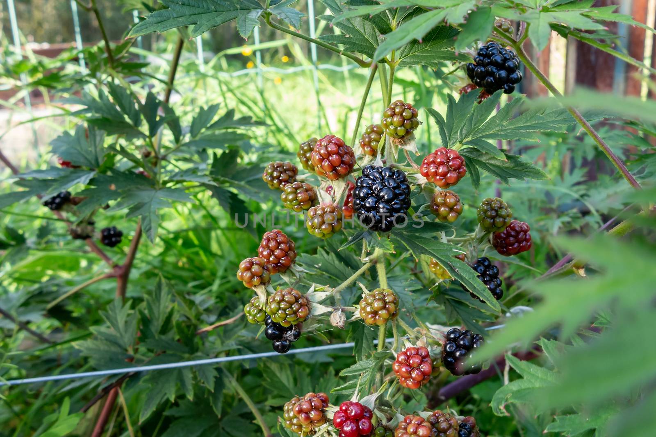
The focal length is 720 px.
With the spot at pixel <617, 254> as zero, what's the depth of the unripe green blackberry near <287, 306>? No need to be exact.
approx. 12 centimeters
With the green stem near <575, 114> as zero, what's the depth of the spot at pixel <207, 366>? No need to be exact.
approx. 12 centimeters
With the spot at pixel <542, 21> as zero, what's the depth of the spot at pixel <442, 345>? No need to be exact.
approx. 4 centimeters
Any idea how far the ripe black blackberry near <382, 198> is from the green stem near <575, 114>? No need to be exact.
approx. 8 centimeters
Please give distance of the unripe green blackberry near <287, 306> from the spot at pixel <542, 21>. No need to be exact.
approx. 13 centimeters
Give me the direct distance from the spot at pixel <617, 254> to the spot at pixel <442, 345>. No need to be exact.
approx. 14 centimeters
how about the ripe black blackberry near <382, 198>, is it farther than 10 centimeters from the camera
(yes/no)
yes
